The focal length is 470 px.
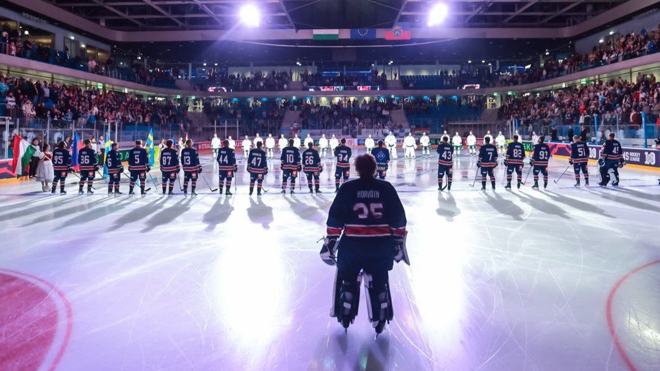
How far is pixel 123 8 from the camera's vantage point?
34250mm

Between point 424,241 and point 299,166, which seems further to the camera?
point 299,166

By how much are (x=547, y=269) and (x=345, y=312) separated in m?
3.61

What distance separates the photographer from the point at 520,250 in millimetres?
7496

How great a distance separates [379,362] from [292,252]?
3.72 metres

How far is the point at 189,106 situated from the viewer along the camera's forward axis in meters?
51.0

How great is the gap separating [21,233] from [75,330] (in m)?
5.53

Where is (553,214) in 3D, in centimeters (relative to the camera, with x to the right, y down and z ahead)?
(501, 64, 1062)

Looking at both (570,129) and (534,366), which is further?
(570,129)

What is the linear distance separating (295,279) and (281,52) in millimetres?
40768

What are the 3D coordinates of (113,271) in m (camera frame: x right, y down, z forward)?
(-3.02, 1.19, 6.59)

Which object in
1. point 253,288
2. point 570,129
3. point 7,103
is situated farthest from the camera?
point 570,129

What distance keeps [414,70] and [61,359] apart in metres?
52.0

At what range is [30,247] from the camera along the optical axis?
787 cm

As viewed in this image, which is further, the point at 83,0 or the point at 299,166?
the point at 83,0

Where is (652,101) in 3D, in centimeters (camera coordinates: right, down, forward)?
(1714, -444, 2511)

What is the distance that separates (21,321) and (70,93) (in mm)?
27853

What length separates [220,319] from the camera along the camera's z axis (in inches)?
189

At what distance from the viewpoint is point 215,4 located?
106 feet

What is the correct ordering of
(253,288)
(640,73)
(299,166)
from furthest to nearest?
(640,73)
(299,166)
(253,288)

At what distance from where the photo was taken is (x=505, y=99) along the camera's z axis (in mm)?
50250

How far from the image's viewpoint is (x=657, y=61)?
28641 millimetres

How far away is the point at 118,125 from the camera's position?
2898cm
